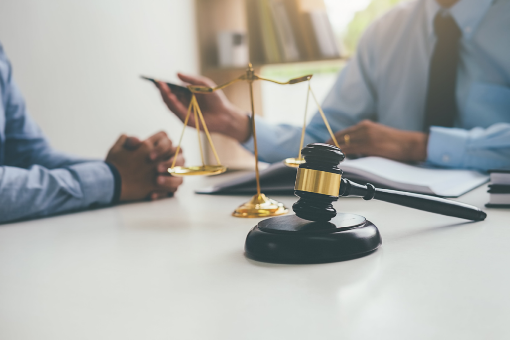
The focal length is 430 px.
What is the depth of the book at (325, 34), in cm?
233.8
